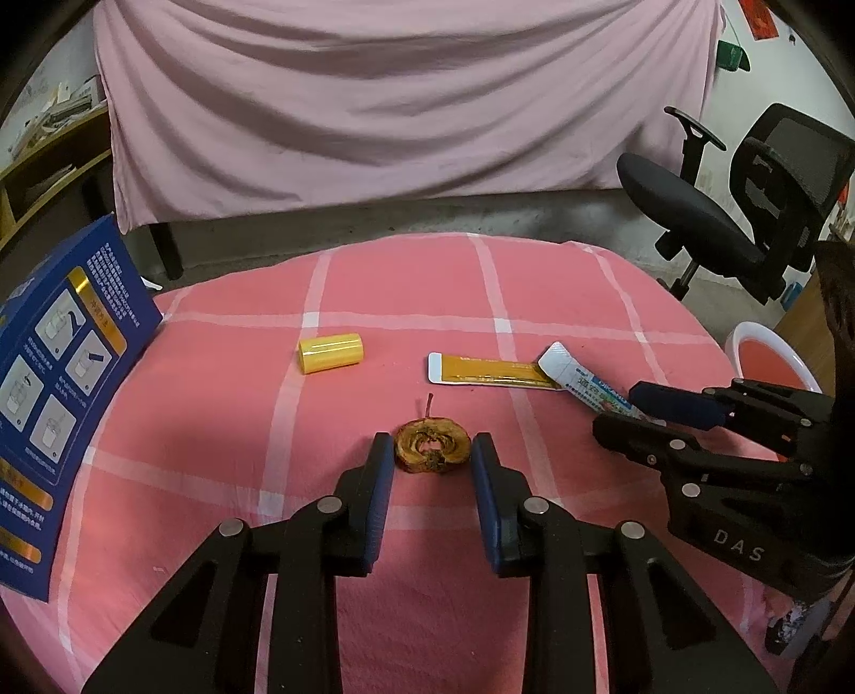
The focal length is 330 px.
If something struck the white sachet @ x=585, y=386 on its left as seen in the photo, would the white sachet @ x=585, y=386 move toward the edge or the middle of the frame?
The edge
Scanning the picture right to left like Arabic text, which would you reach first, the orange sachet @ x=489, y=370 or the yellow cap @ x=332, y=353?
The orange sachet
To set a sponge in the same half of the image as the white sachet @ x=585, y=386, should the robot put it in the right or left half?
Right
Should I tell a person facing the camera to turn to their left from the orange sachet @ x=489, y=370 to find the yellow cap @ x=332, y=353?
No
